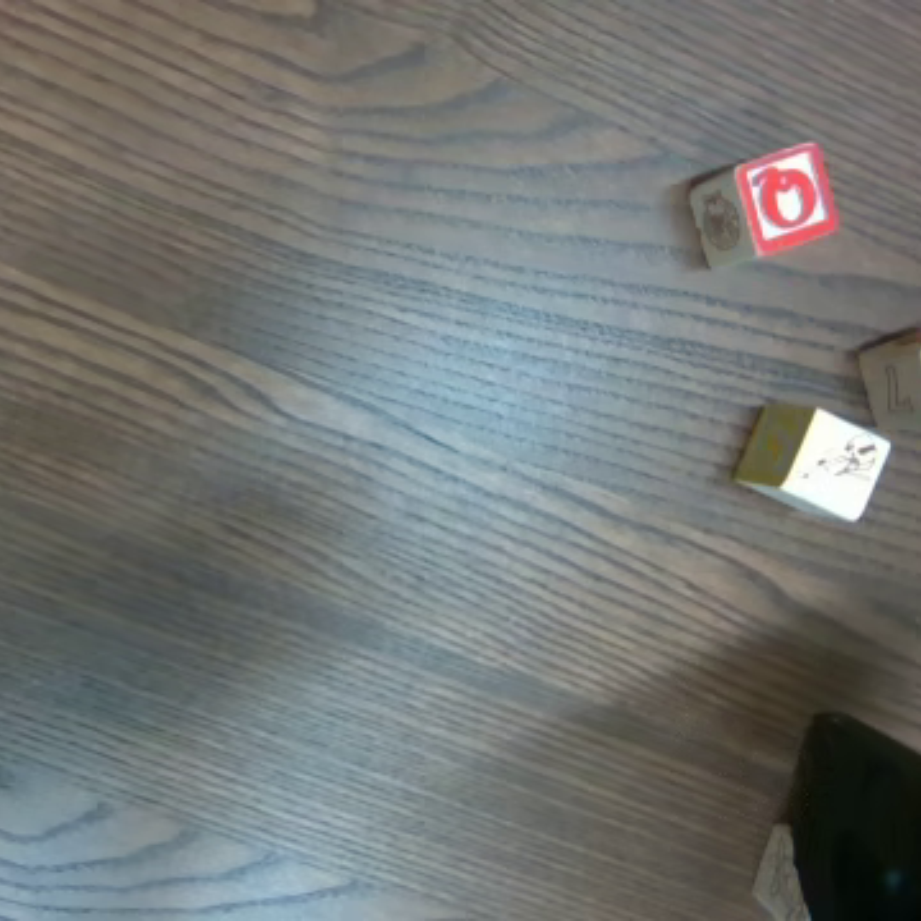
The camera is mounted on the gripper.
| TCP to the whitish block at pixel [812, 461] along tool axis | 6.9 inches |
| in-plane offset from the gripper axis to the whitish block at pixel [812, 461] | 6.1 inches to the right, 1.9 inches down |
